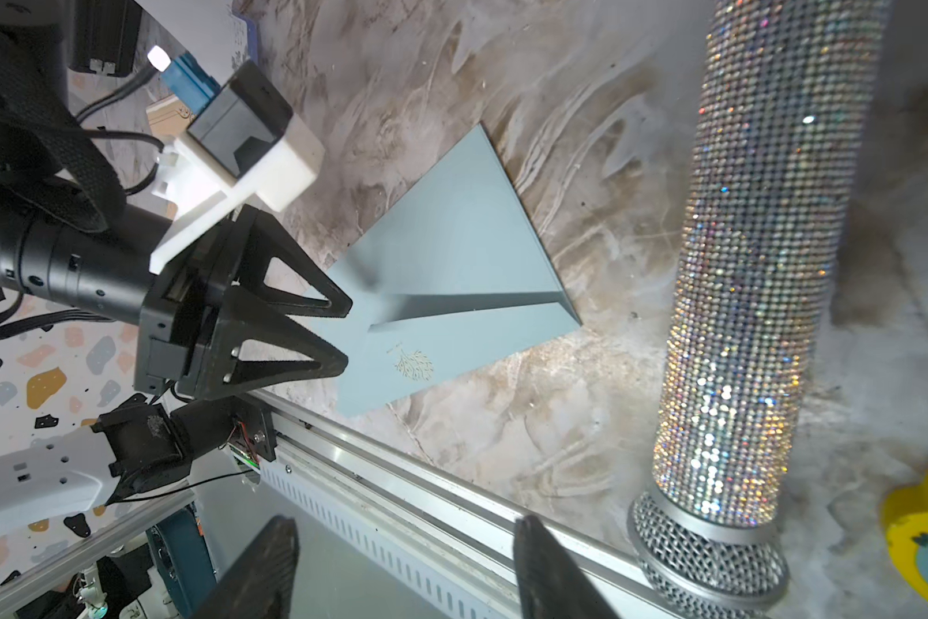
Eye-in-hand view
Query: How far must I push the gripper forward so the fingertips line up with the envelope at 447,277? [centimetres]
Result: 16 centimetres
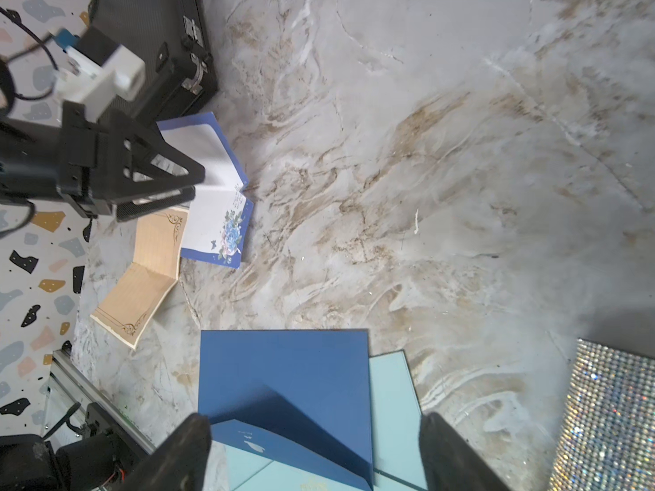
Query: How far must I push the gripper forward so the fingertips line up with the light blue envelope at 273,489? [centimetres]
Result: 10 centimetres
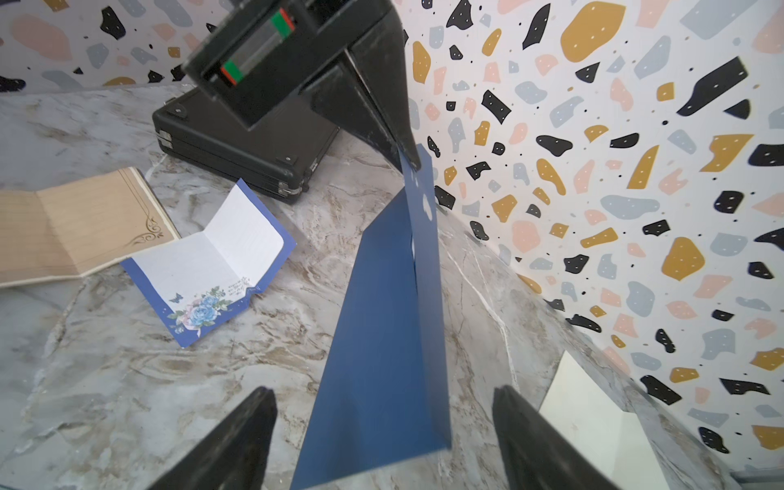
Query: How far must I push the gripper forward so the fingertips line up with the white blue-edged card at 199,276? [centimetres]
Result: 20 centimetres
